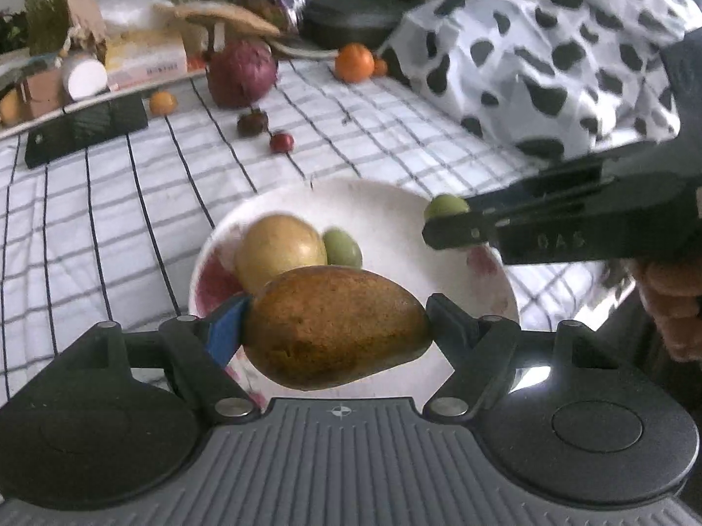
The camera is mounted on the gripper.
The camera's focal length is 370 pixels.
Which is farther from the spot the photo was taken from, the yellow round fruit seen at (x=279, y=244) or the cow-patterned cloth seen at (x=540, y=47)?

cow-patterned cloth

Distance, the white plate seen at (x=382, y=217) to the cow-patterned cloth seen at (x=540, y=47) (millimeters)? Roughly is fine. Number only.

454

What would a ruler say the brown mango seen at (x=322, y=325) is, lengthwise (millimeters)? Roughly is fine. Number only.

68

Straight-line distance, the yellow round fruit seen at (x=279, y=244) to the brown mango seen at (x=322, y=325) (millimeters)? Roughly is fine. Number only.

78

